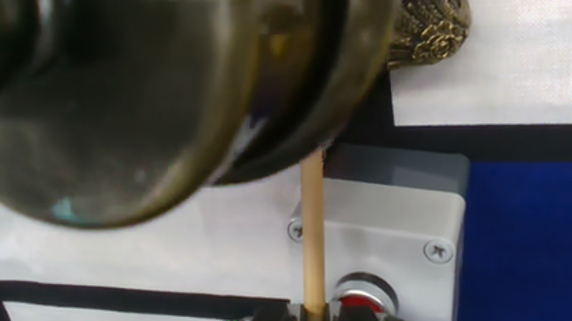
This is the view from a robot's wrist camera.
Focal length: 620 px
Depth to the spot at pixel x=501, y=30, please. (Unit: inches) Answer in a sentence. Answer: Seen from the camera, the spot at pixel x=501, y=30 lies at a depth of 11.1in.
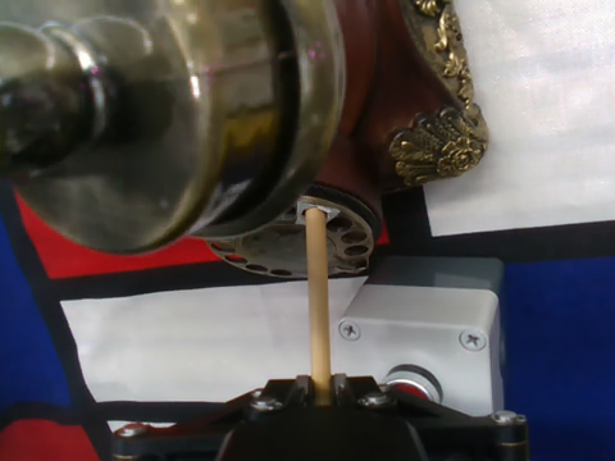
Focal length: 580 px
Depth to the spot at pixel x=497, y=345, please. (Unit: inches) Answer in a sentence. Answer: Seen from the camera, the spot at pixel x=497, y=345 lies at a depth of 11.3in.
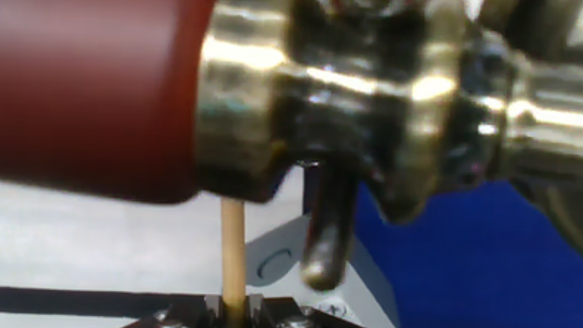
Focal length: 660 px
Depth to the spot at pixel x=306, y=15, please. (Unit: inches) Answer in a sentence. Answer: Seen from the camera, the spot at pixel x=306, y=15 lies at a depth of 2.5in.
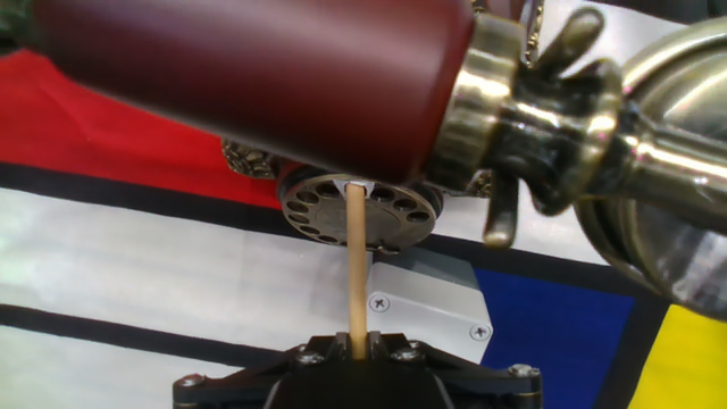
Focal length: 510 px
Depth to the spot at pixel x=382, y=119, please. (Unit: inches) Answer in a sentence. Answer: Seen from the camera, the spot at pixel x=382, y=119 lies at a depth of 2.9in.
